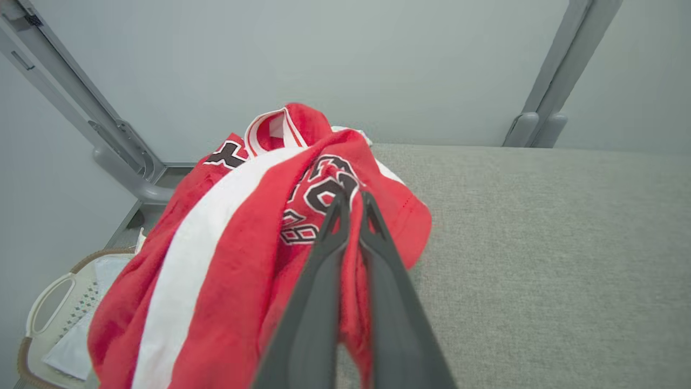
Prompt: camera to the spot at pixel (394, 91) distance pls
A. 1076 millimeters
B. 2167 millimeters
C. 535 millimeters
D. 265 millimeters
Response: C. 535 millimeters

Prompt: camera to the spot at pixel (114, 114) distance pls
A. 200 millimeters
B. 649 millimeters
C. 360 millimeters
Response: B. 649 millimeters

Prompt: camera to the spot at pixel (444, 66) distance pls
A. 245 millimeters
B. 484 millimeters
C. 344 millimeters
Response: B. 484 millimeters

Prompt: camera to the spot at pixel (601, 98) distance pls
A. 262 millimeters
B. 74 millimeters
C. 492 millimeters
D. 139 millimeters
Response: C. 492 millimeters

